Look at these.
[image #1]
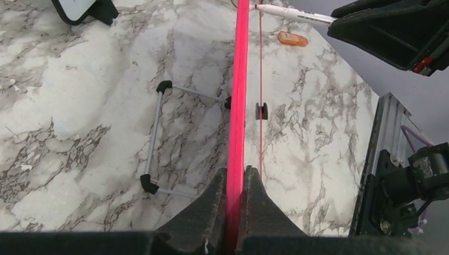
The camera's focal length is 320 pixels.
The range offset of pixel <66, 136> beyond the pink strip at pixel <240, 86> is 22 centimeters.
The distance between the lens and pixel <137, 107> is 41 centimeters.
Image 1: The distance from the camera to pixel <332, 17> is 29 centimeters.
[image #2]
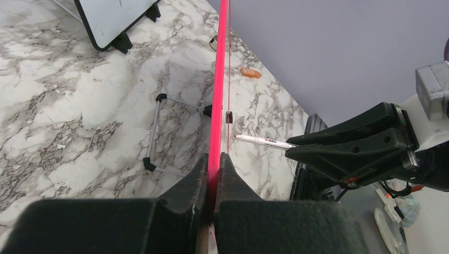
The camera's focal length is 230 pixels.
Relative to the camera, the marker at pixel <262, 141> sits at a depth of 30 centimeters.
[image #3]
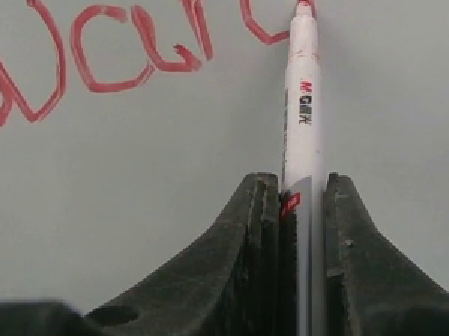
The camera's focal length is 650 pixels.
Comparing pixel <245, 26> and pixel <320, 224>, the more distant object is pixel <245, 26>.
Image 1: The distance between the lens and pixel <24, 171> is 32 centimeters.
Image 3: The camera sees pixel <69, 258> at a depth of 24 centimeters.
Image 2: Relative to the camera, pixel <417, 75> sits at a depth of 22 centimeters.
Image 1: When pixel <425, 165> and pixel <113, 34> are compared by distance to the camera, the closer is pixel <113, 34>.
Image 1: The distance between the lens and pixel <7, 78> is 35 centimeters.
